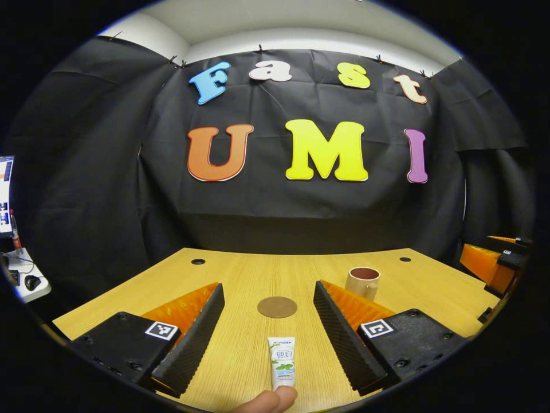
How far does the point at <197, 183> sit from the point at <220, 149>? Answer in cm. ~17.8 cm
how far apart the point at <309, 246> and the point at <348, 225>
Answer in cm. ~18.5 cm
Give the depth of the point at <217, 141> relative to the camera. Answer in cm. ~68.1 cm
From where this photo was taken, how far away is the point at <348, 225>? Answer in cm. ~68.5 cm
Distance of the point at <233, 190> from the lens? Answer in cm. ~67.5 cm
